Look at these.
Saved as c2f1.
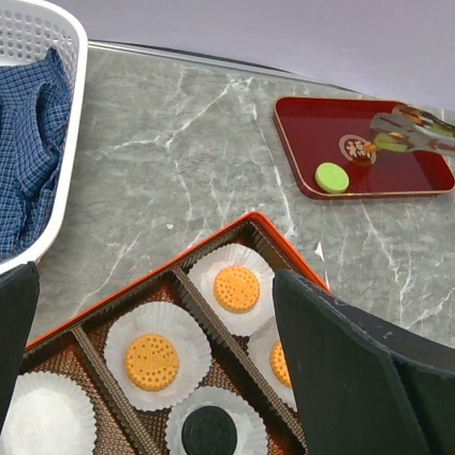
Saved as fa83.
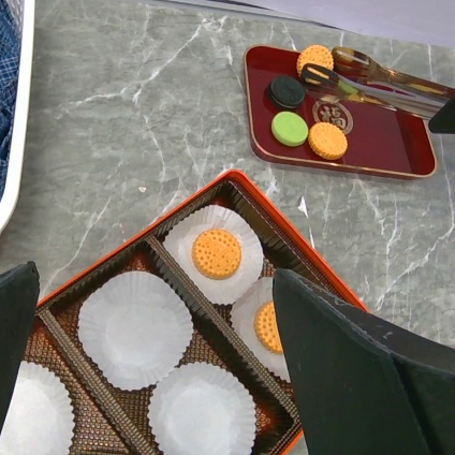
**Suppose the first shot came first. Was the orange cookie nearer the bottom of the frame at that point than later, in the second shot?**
yes

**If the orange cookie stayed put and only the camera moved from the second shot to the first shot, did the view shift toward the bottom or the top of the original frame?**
the top

